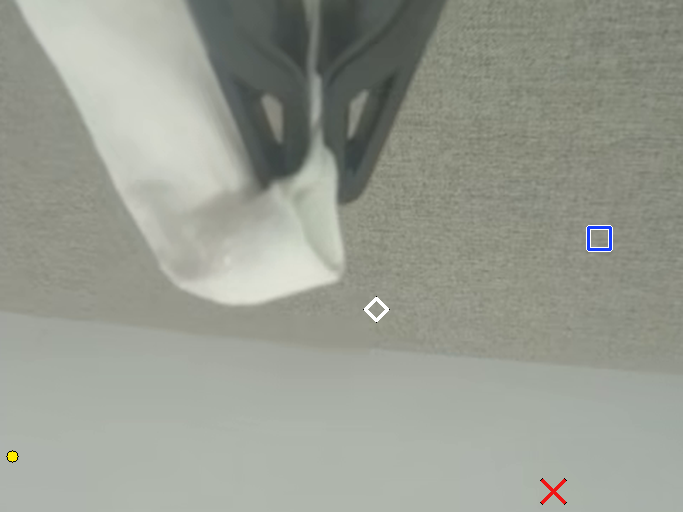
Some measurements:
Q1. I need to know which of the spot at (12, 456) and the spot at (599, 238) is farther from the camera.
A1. The spot at (12, 456).

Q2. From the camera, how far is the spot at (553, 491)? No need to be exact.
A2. Approximately 19 inches.

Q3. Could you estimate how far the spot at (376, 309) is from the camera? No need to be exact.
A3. Approximately 14 inches.

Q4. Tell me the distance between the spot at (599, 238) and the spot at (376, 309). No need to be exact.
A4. Approximately 4 inches.

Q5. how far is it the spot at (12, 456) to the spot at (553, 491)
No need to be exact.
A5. Approximately 16 inches.

